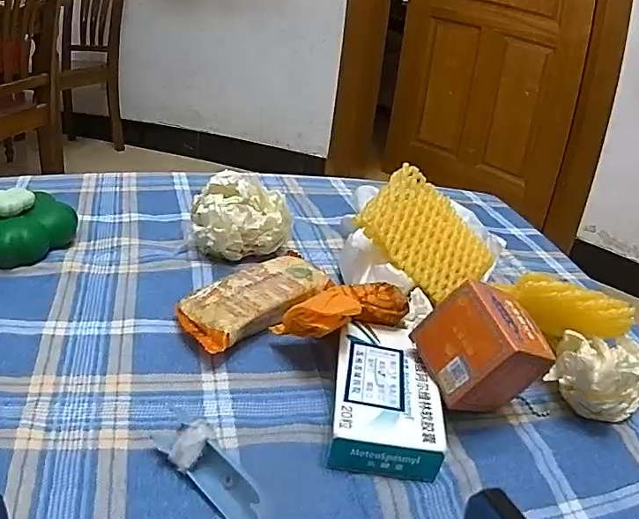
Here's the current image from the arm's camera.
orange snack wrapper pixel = x=251, y=304
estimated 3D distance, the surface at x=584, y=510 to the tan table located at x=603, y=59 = can't see any tan table
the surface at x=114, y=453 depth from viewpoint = 204 millimetres
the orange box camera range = 233 millimetres
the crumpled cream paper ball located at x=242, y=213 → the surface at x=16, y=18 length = 1307 millimetres
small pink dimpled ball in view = no
